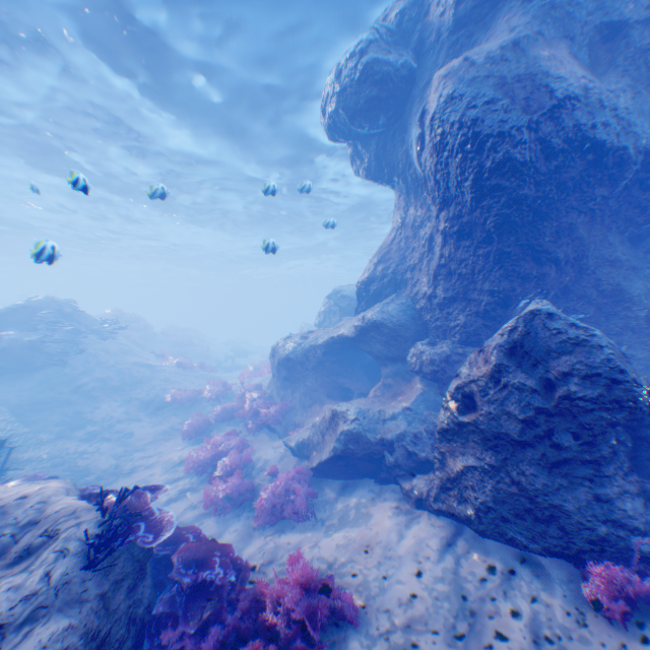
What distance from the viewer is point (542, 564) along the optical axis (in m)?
4.78

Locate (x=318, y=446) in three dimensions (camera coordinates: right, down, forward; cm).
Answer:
(-19, 348, 931)

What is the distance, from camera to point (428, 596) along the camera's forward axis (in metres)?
4.68

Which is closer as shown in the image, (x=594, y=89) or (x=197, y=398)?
(x=594, y=89)

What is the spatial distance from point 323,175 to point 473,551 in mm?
20443

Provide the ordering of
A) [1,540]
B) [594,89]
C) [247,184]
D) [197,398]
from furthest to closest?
[247,184]
[197,398]
[594,89]
[1,540]

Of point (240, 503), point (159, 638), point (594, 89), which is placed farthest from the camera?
point (240, 503)

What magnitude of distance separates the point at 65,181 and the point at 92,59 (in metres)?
13.3

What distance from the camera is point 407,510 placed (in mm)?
6531

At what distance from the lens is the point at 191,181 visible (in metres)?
21.5

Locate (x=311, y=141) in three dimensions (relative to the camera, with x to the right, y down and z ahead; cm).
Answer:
(-71, -952, 1688)

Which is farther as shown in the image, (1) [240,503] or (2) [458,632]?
(1) [240,503]

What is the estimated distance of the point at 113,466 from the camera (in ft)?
35.9

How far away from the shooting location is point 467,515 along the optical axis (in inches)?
200

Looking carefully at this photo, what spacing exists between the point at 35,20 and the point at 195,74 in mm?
4692

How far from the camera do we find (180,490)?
31.1 feet

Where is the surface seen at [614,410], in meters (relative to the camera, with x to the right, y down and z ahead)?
(3.88, 1.15, 4.35)

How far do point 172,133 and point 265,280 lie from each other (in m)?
54.2

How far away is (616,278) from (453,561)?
654 cm

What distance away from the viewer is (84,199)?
24.7m

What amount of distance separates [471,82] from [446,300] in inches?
181

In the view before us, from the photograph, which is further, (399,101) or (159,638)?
(399,101)

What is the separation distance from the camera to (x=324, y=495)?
26.9 feet
